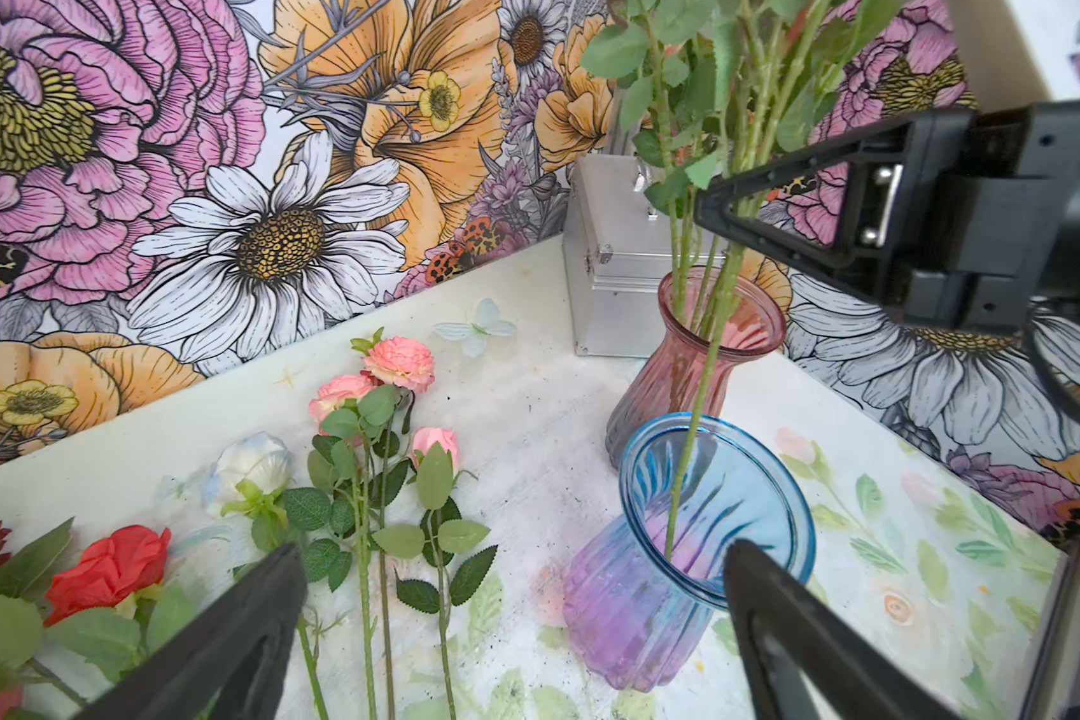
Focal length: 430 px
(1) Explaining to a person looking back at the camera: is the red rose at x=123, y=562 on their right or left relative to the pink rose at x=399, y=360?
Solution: right
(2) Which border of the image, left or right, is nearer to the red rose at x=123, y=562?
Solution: left
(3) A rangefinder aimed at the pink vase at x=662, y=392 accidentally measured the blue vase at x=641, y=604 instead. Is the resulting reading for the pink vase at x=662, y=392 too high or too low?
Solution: too low
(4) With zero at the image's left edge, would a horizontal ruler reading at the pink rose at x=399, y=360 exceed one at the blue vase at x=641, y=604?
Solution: no
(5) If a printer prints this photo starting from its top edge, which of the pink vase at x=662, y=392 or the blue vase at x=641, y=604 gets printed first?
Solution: the pink vase
